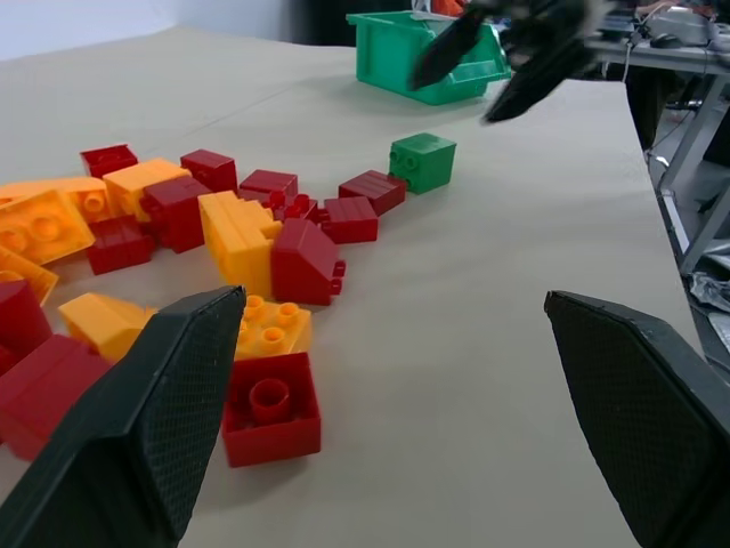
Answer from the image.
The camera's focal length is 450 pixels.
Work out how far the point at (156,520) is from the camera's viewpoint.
2.5 inches
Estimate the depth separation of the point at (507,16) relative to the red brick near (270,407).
5.1 inches
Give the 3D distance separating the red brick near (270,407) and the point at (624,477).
3.8 inches
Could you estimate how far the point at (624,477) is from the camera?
2.9 inches
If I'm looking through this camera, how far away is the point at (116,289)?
8.7 inches
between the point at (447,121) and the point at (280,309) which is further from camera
The point at (447,121)
